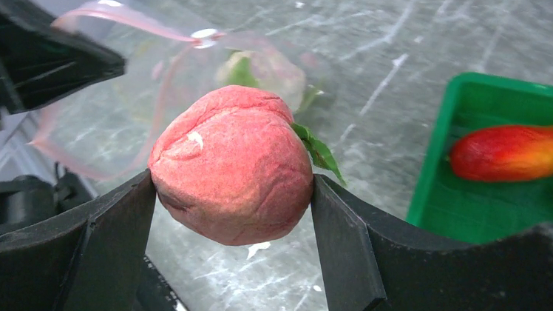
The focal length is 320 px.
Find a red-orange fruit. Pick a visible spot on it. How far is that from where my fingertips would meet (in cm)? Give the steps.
Where the fingertips would meet: at (235, 180), depth ≈ 14.9 cm
Red-orange fruit: at (507, 153), depth ≈ 29.6 cm
Ahead = object depth − fingertip depth = 29.6 − 14.9 = 14.7 cm
Right of the fingertips ≈ 24.8 cm
Down from the fingertips ≈ -0.6 cm
Straight-line distance = √(ahead² + right² + down²) = √(14.7² + 24.8² + (-0.6)²) = 28.8 cm
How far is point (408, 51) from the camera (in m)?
0.41
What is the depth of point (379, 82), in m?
0.41
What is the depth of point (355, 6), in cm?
45.6
